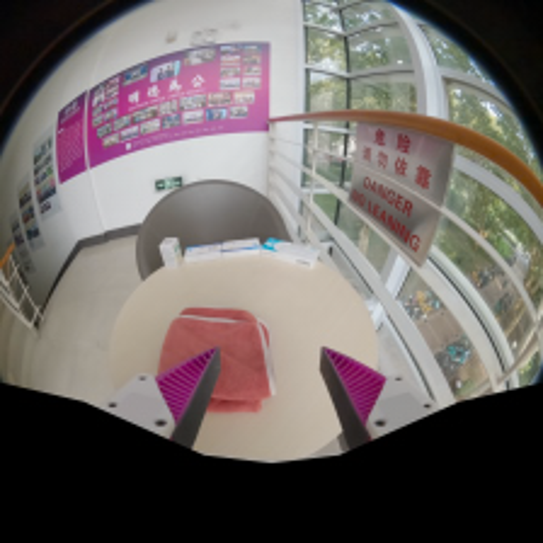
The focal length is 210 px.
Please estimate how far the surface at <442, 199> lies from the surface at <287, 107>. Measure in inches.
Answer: 83.1 inches
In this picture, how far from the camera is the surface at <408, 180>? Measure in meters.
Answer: 0.405 meters
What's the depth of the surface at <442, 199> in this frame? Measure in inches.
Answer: 12.5 inches
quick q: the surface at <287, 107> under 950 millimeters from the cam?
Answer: No
